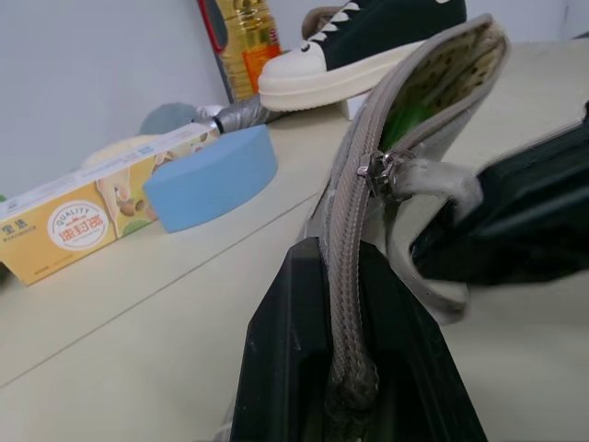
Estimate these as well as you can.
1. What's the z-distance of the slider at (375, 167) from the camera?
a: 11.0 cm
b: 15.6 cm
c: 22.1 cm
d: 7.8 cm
d
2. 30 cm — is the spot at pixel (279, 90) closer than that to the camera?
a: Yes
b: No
b
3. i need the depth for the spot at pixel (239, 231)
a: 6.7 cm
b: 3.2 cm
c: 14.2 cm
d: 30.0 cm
d
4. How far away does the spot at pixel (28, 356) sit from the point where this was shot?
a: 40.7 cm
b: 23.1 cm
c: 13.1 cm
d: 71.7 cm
b
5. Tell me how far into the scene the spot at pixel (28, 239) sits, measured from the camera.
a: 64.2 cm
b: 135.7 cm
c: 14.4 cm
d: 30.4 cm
d
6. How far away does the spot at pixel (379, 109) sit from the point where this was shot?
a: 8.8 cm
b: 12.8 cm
a
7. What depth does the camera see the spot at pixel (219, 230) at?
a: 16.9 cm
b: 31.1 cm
b
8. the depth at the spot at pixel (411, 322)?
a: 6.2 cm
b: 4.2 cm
a
